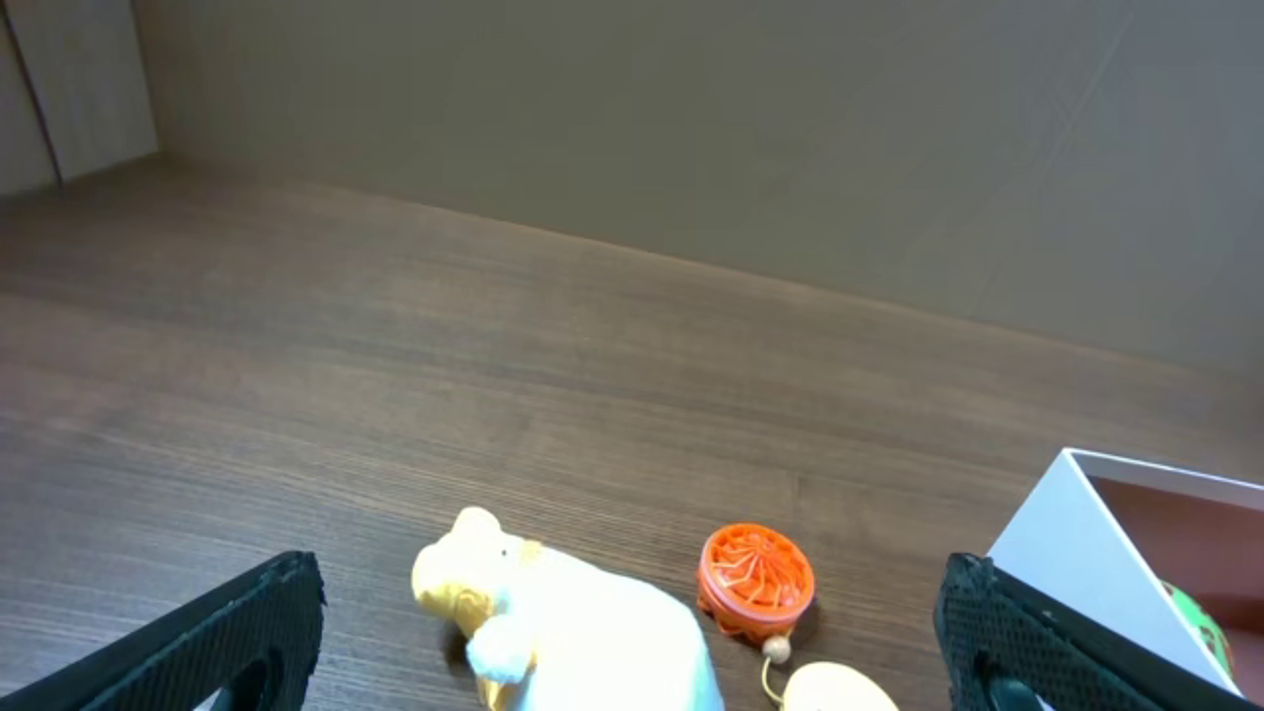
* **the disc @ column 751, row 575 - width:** 5.1cm
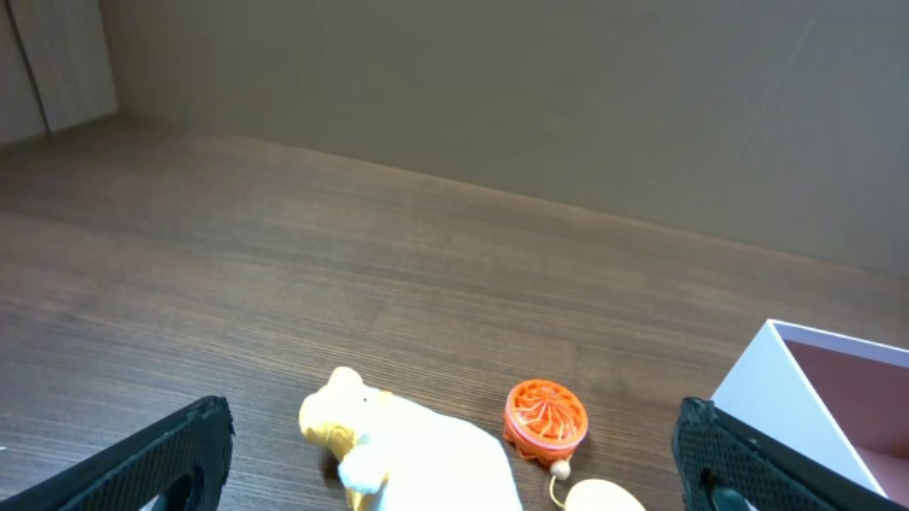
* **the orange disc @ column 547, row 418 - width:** 5.0cm
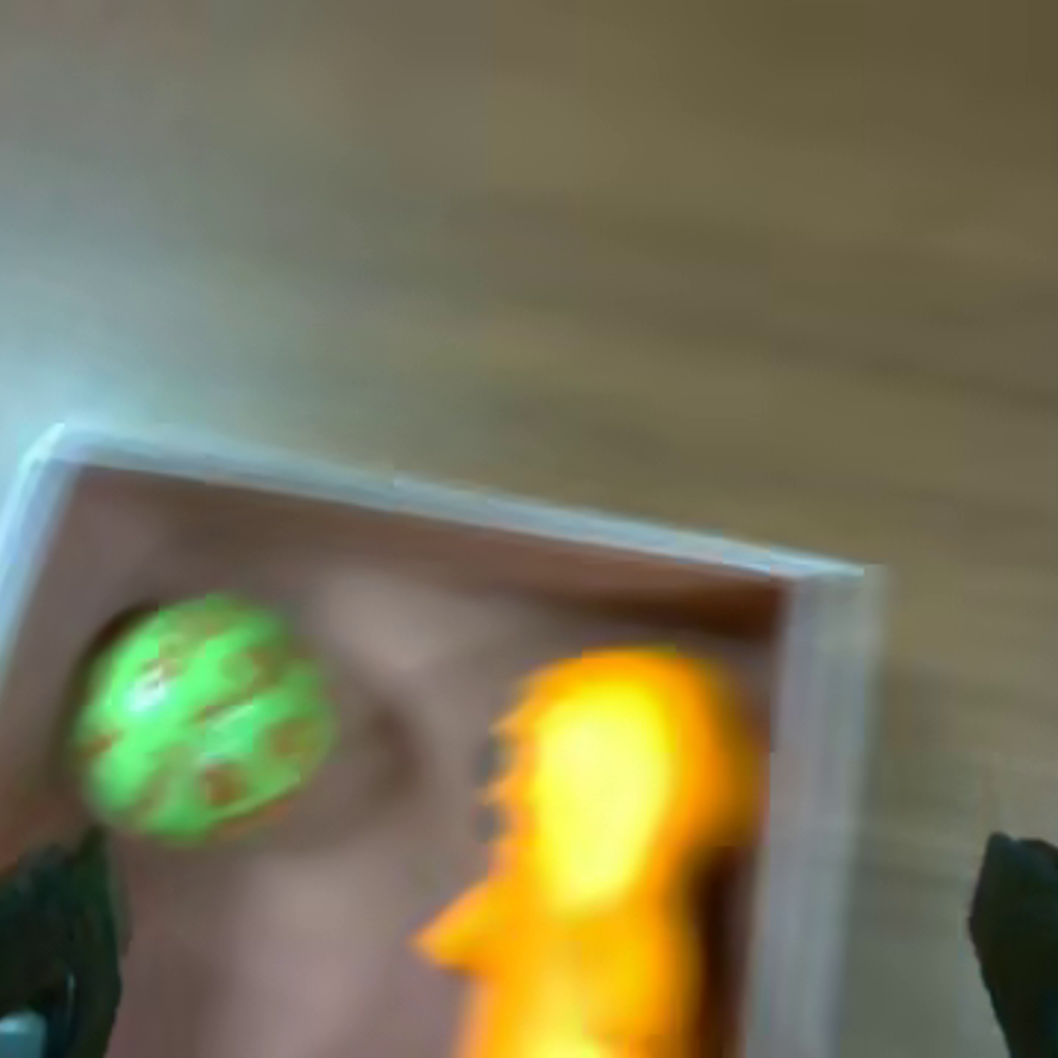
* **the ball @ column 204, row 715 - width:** 6.6cm
